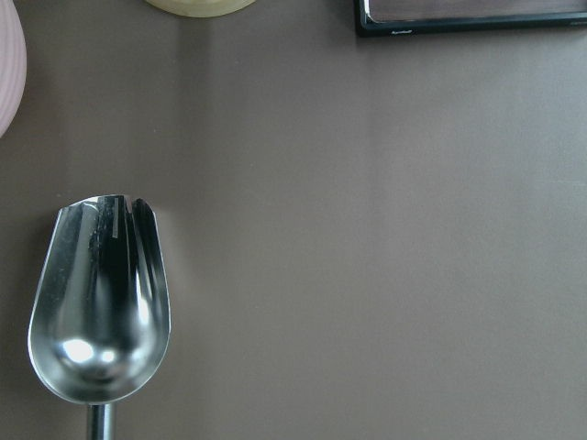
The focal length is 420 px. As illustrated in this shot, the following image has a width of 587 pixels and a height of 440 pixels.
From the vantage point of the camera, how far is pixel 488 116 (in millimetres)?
345

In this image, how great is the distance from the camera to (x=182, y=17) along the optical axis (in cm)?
33.2

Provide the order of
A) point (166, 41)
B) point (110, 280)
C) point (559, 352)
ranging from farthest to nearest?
point (559, 352) > point (166, 41) > point (110, 280)

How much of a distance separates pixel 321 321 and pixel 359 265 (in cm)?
5.5

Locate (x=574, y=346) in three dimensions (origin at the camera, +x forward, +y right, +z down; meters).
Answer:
(0.354, 0.235, 0.108)

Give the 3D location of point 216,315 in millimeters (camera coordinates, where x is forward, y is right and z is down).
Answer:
(340, -62, 78)

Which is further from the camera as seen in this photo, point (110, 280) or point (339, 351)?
point (339, 351)

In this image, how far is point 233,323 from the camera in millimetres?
340

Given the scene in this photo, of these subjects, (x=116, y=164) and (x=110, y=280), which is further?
(x=116, y=164)

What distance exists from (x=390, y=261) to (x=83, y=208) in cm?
24.0

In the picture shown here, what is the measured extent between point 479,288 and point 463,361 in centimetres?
6.2

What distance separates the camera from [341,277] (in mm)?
344

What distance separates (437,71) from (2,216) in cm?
36.2

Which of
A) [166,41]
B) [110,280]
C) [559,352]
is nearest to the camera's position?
[110,280]

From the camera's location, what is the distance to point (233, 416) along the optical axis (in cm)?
34.2

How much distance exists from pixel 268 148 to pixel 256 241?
0.075 metres

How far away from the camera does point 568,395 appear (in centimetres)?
35.5

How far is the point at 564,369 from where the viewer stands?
35.5cm

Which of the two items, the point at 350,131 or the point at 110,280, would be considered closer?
the point at 110,280

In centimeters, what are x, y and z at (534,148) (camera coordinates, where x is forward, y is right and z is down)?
(34.8, 19.7, -5.8)

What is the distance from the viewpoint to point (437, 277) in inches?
13.67

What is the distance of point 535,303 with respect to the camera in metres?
0.352

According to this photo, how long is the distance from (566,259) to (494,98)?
0.481 ft
